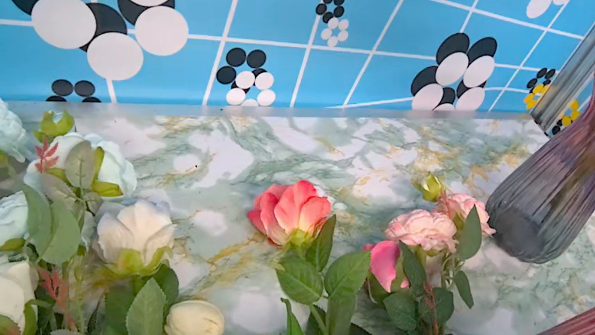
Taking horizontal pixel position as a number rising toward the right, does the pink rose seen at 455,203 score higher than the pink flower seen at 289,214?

yes

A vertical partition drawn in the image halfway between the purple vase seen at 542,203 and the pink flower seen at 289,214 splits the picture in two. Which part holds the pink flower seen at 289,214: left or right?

left

